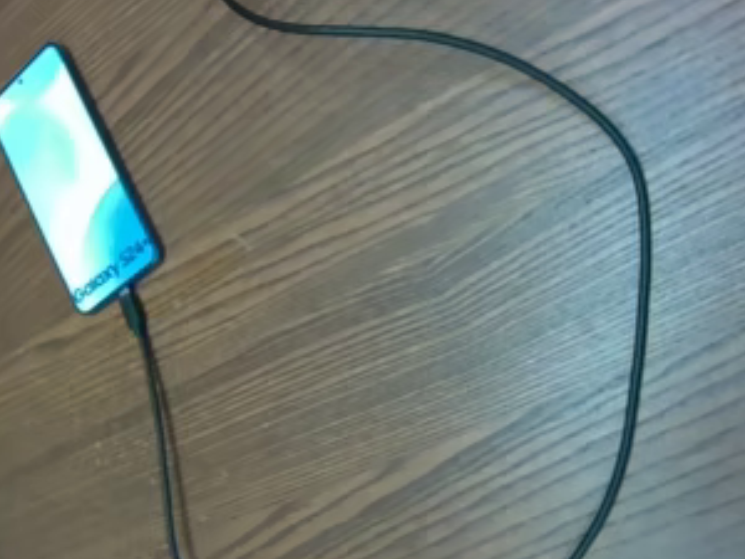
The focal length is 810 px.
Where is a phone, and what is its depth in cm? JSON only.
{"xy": [63, 157], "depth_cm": 50.2}
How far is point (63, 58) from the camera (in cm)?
49.3
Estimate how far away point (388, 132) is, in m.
0.417
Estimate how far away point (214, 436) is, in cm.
48.7
